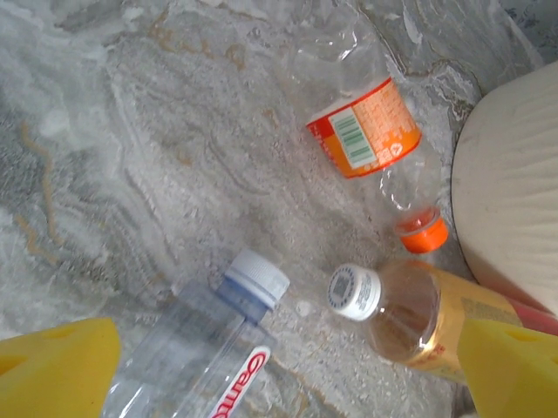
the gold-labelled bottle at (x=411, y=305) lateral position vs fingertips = Right: 73 mm.
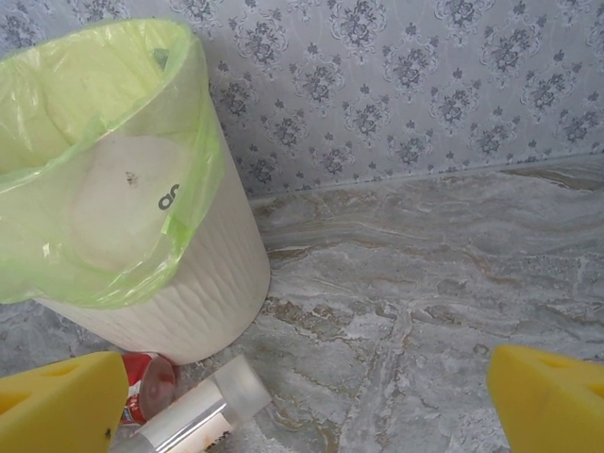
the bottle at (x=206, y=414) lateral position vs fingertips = Left: 92 mm.
